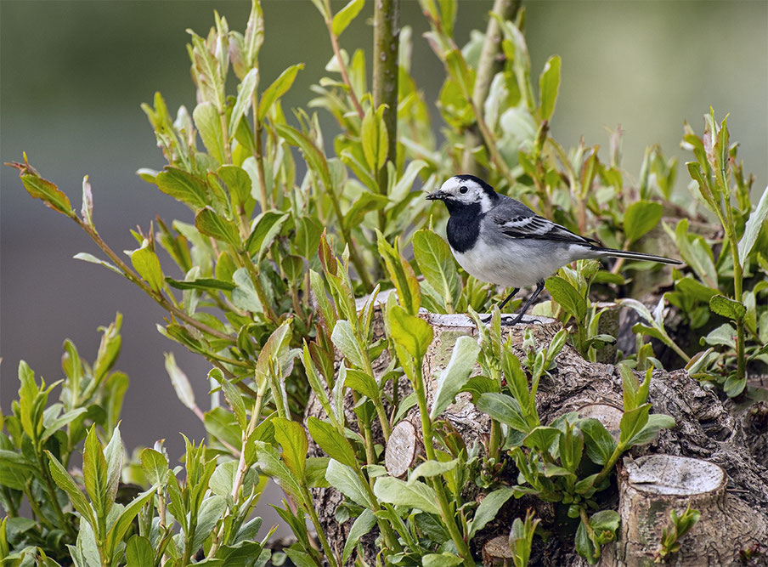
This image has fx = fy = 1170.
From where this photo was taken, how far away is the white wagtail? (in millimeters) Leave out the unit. 772
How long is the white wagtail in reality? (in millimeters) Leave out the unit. 173
